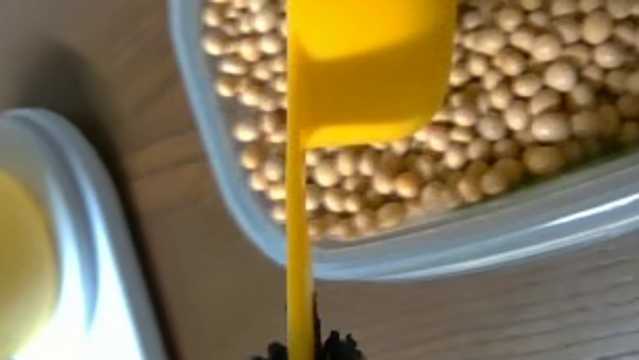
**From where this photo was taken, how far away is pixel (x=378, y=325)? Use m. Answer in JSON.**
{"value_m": 0.265}

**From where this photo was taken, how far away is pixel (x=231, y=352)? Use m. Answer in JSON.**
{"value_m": 0.321}

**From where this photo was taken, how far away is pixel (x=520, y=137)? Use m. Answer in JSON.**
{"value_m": 0.162}

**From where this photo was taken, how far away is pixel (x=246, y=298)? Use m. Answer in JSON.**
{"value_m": 0.310}

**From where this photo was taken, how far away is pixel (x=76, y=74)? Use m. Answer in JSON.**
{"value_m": 0.374}

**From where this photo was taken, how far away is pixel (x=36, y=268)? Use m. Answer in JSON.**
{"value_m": 0.325}

